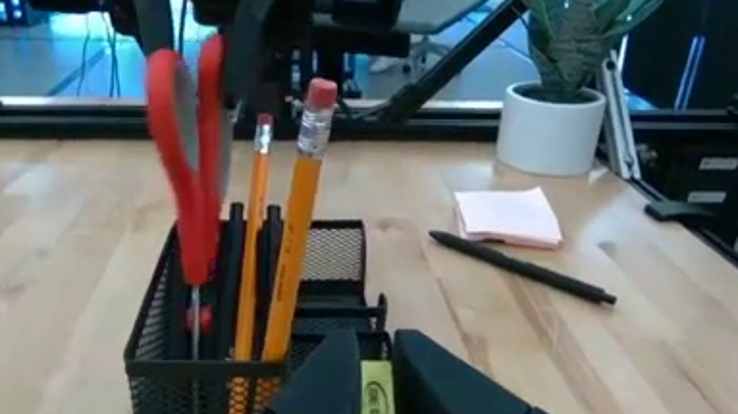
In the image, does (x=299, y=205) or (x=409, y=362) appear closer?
(x=409, y=362)

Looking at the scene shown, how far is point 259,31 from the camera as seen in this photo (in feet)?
0.847

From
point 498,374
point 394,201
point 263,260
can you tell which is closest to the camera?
point 263,260

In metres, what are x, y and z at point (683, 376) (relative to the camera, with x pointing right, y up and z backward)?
(0.176, -0.096, -0.363)

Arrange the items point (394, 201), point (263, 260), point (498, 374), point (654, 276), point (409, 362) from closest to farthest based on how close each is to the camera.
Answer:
point (409, 362) < point (263, 260) < point (498, 374) < point (654, 276) < point (394, 201)

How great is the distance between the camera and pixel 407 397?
9.4 cm

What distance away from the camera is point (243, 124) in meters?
0.696

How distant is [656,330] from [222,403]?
11.96 inches

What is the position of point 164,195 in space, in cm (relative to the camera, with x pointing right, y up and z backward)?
(-18.4, 1.0, -54.8)

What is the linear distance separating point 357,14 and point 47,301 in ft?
0.869

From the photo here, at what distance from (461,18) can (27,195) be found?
0.944 m

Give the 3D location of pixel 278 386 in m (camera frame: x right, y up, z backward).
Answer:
(-0.030, -0.059, -0.201)

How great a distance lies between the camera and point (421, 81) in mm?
710

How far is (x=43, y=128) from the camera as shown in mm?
667

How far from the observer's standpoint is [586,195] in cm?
60.7

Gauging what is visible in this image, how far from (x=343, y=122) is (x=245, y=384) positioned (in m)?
0.533

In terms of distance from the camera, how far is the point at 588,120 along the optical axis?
2.085ft

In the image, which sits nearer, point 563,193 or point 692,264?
point 692,264

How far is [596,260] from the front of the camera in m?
0.484

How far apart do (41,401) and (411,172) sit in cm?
41.5

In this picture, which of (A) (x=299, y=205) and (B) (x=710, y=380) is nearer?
(A) (x=299, y=205)

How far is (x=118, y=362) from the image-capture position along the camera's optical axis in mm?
335

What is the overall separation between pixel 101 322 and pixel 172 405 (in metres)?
0.194
